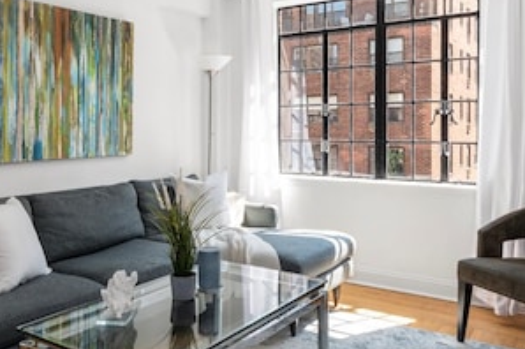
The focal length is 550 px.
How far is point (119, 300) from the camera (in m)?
2.19
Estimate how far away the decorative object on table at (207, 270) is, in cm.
252.0
